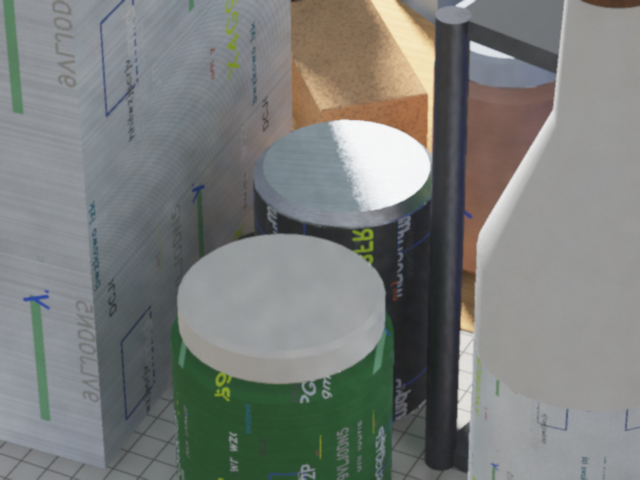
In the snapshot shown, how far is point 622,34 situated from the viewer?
28.84 inches

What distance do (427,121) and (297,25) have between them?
0.297 feet

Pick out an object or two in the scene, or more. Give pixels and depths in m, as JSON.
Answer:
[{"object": "box", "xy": [352, 69], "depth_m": 1.178}]

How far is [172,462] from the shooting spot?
99.7 cm

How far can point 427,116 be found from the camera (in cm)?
116.7

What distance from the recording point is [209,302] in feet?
2.94

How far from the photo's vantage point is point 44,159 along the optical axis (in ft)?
3.00

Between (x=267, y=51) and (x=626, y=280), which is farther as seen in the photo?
(x=267, y=51)

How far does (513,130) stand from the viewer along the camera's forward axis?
1.05m

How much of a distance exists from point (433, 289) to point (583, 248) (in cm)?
18.6

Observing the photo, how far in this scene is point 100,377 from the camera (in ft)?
3.17

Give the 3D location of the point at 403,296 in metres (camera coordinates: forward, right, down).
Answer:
(0.976, 0.033, 0.022)

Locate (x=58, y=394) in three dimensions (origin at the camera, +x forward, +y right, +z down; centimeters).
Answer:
(97.9, -10.4, 6.1)

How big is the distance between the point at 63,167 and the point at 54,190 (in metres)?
0.01

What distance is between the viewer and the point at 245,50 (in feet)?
3.38

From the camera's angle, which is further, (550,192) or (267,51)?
(267,51)

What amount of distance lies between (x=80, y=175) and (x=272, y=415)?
0.381ft

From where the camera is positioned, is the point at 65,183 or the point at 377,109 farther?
the point at 377,109
